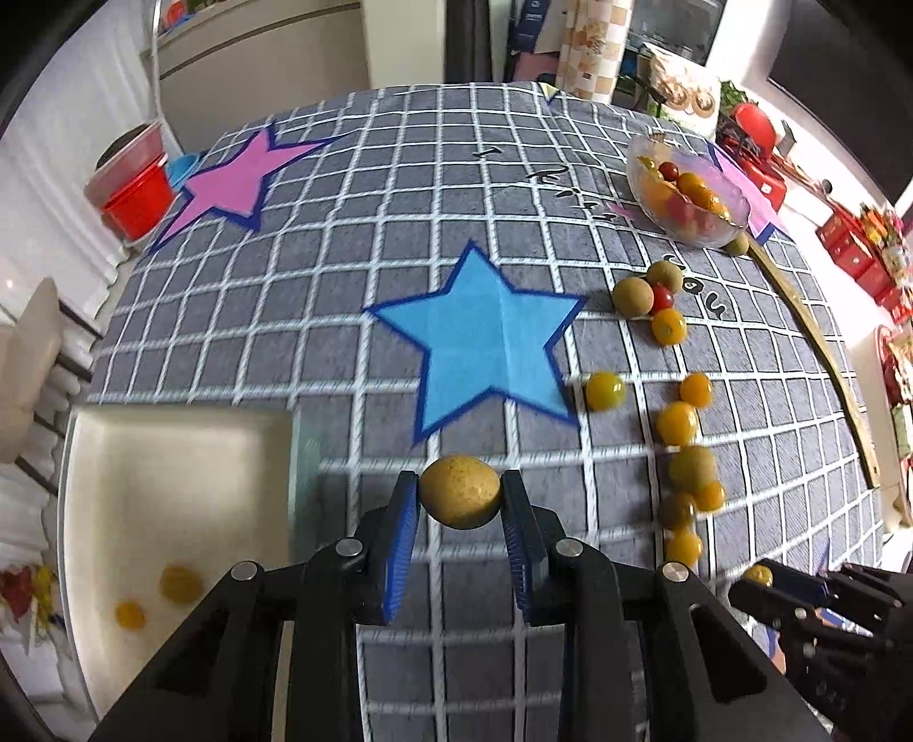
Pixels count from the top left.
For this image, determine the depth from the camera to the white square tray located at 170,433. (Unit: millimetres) Roughly 164mm.
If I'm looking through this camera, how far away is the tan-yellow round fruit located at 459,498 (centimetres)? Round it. About 11cm.
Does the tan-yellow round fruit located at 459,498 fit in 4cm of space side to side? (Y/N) Y
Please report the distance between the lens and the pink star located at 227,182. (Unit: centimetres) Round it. That's 26cm.
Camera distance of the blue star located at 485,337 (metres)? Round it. Approximately 0.19m.
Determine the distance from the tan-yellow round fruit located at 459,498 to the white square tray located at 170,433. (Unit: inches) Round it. That's roughly 7in.
